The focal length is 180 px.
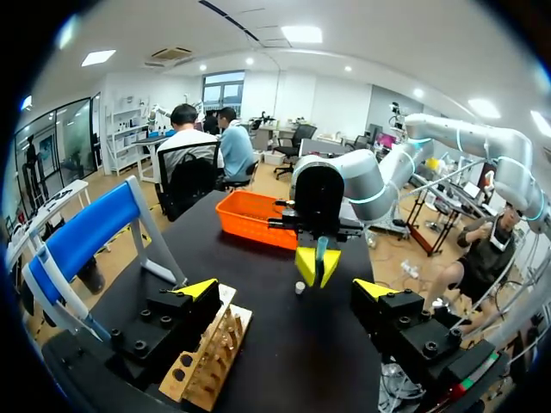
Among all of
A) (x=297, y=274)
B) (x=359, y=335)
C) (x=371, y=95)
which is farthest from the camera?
(x=371, y=95)

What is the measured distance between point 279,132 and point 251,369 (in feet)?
13.51

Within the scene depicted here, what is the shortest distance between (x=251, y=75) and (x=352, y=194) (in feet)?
18.59

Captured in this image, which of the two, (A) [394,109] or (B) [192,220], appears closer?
(B) [192,220]

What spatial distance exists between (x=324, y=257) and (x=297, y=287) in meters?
0.25

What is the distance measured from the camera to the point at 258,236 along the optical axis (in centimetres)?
54.9

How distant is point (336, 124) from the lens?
445.5 cm

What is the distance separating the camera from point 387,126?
417.5 cm

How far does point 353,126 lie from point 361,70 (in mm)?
1739

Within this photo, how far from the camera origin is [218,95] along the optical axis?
4.69 metres

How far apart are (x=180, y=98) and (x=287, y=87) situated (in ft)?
10.58

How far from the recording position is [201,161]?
1084 millimetres

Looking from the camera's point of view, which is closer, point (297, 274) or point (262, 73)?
point (297, 274)

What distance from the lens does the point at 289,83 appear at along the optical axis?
4.04 metres

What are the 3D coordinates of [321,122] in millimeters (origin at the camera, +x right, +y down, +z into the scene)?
(1013, -2557, 4502)

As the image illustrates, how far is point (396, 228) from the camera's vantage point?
2009 millimetres

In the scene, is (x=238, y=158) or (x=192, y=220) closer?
(x=192, y=220)

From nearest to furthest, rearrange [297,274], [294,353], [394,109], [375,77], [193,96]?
[294,353]
[297,274]
[394,109]
[375,77]
[193,96]

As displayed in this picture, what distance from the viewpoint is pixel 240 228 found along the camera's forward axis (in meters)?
0.55

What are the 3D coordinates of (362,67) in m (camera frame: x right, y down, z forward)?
(1.661, -3.151, 2.660)

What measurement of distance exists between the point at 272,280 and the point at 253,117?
503.2cm

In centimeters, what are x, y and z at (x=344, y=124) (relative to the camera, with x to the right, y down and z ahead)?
(165.7, -251.8, 441.0)

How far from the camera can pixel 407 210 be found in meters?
2.78
